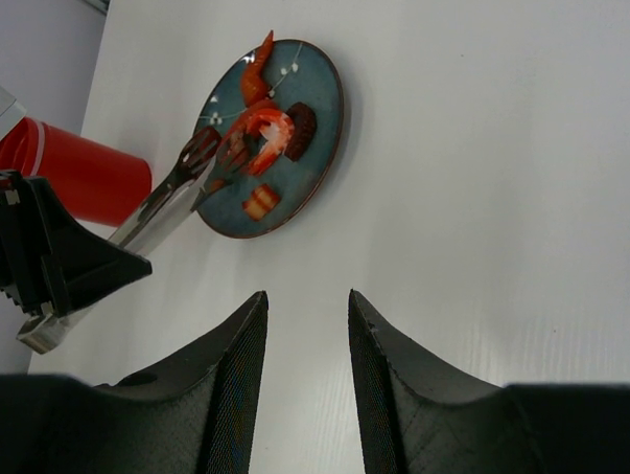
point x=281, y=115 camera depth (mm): 402
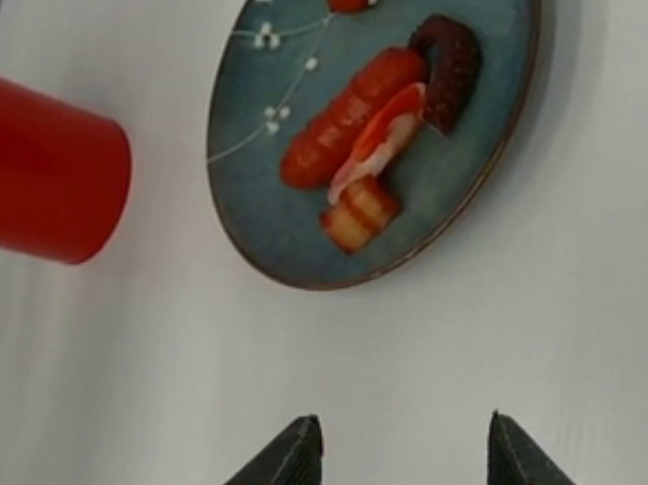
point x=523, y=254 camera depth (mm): 362
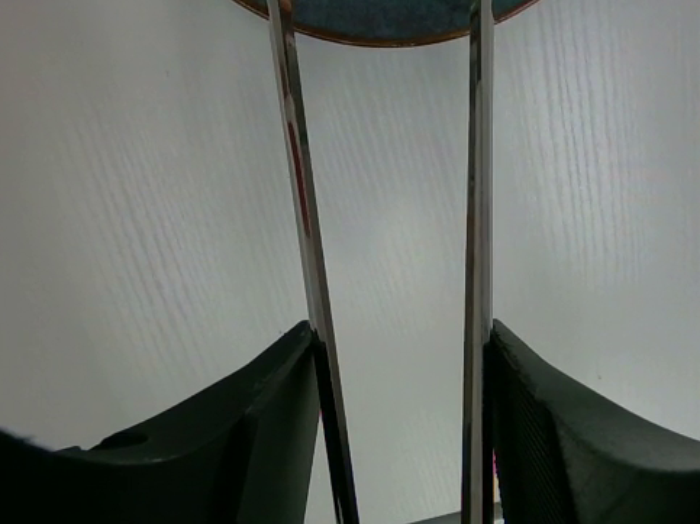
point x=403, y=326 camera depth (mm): 287
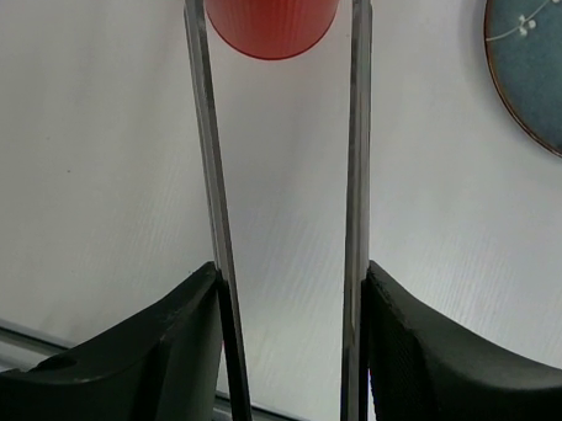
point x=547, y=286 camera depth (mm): 385
